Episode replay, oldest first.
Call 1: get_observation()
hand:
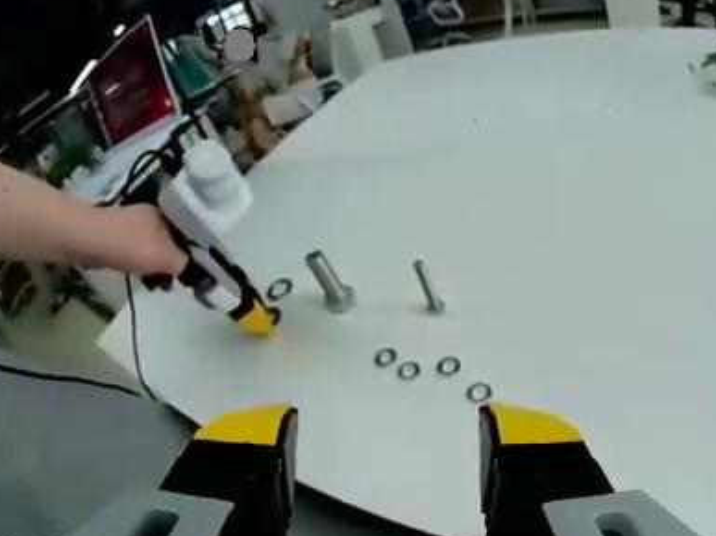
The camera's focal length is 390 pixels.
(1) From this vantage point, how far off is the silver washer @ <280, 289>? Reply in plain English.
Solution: Roughly 465 mm from the viewpoint.
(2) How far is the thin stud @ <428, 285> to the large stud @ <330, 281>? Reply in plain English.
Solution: Just about 101 mm.
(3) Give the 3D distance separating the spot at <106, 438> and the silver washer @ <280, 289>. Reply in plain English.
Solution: Approximately 309 mm.
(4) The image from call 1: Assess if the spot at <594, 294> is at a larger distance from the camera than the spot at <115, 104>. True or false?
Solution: False.
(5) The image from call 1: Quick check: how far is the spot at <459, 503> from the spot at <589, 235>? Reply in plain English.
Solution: 272 mm or so.
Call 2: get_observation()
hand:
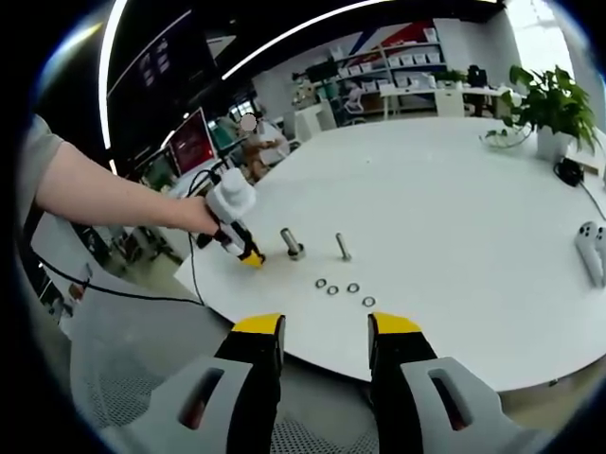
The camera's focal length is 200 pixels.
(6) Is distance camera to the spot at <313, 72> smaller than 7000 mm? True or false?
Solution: True.
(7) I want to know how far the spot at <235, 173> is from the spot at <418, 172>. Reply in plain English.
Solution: Just about 454 mm.
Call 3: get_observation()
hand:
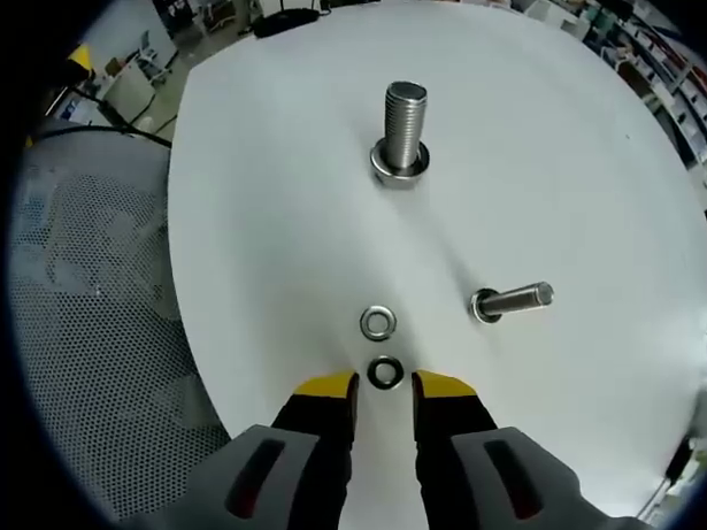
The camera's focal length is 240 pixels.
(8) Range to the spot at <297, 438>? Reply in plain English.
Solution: The spot at <297, 438> sits about 56 mm away.
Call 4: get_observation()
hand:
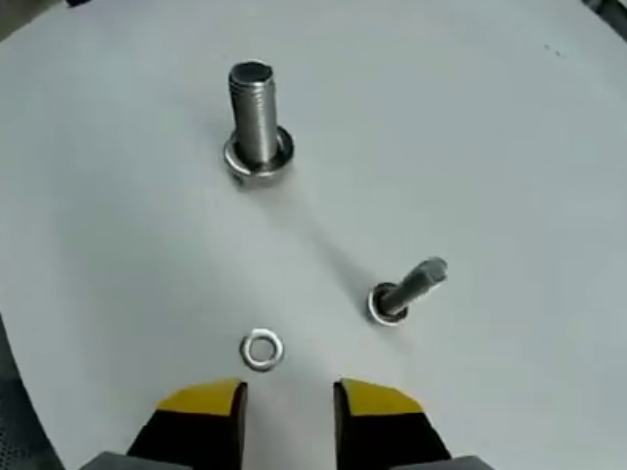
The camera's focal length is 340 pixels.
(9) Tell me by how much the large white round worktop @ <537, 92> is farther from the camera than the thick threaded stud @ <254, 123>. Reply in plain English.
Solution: Depth difference is 116 mm.
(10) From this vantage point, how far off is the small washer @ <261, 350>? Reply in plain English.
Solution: It's about 146 mm away.
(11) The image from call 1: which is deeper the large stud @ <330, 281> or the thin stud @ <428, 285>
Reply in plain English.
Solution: Farther: the large stud
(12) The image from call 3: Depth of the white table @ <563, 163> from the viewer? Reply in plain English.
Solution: I'd estimate 146 mm.
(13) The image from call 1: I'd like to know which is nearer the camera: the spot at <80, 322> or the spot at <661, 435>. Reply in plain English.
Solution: The spot at <661, 435> is the nearer one.
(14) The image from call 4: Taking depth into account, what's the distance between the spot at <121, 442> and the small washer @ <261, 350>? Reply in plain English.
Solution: Best guess: 85 mm.
